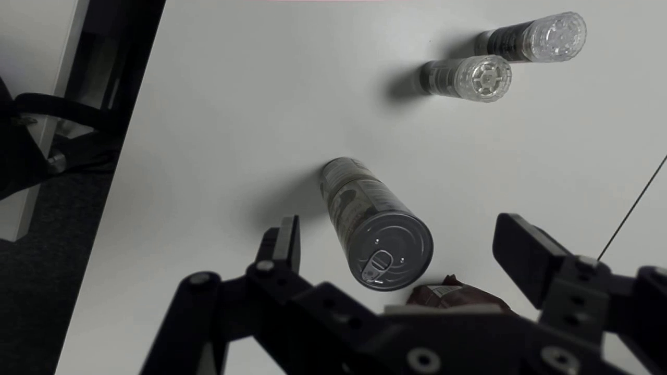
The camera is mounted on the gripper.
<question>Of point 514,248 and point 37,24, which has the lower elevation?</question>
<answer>point 37,24</answer>
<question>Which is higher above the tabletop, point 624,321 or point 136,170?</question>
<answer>point 624,321</answer>
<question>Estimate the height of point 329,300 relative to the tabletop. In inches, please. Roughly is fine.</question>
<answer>15 inches</answer>
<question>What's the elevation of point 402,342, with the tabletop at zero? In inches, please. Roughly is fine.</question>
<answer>16 inches</answer>
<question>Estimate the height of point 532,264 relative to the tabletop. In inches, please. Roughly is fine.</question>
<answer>14 inches</answer>
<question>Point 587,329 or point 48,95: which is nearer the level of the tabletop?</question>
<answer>point 48,95</answer>
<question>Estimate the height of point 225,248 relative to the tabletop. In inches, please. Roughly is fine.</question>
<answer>0 inches</answer>
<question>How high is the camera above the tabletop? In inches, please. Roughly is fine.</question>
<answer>18 inches</answer>
